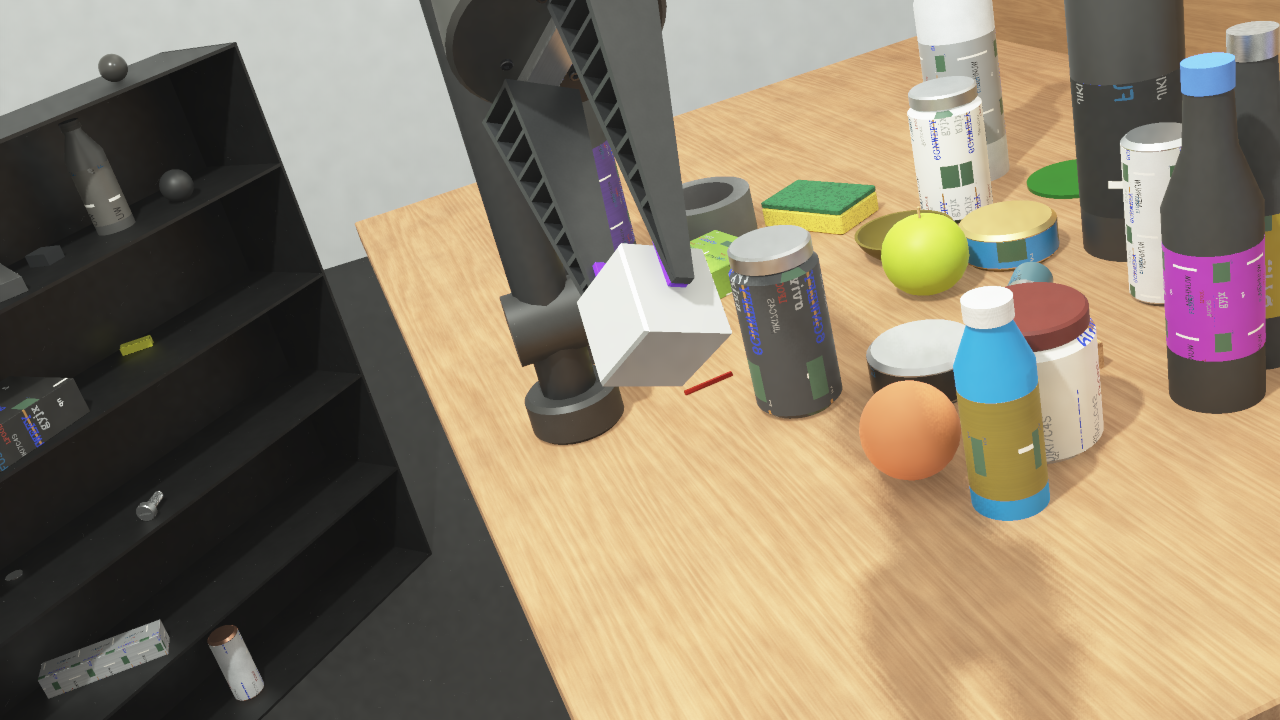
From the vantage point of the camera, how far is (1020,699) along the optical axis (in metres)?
0.63

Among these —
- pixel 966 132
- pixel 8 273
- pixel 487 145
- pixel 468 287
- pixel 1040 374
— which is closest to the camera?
pixel 1040 374

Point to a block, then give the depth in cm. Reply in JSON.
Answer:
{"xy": [651, 320], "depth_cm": 36.7}

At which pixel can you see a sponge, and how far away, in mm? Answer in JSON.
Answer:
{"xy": [821, 206], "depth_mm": 1229}

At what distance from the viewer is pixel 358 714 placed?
203.7cm

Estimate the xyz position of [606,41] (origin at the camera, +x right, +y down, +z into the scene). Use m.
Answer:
(-0.011, -0.104, 0.397)

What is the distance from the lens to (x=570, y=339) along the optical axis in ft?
3.10

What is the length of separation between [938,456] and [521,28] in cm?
45.8

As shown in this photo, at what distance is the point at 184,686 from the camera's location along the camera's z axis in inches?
85.89

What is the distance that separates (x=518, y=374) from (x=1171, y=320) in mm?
560

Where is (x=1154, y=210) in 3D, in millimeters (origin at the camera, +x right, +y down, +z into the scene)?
(386, -112, 909)

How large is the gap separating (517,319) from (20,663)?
142.7 centimetres

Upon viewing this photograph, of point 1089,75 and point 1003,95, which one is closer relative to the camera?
point 1089,75

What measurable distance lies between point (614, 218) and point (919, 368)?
1.373 ft

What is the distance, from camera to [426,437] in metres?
2.88

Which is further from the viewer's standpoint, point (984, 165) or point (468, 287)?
point (468, 287)

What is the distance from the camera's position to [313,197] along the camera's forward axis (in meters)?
4.07

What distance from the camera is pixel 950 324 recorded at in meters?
0.93

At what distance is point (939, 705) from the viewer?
2.086ft
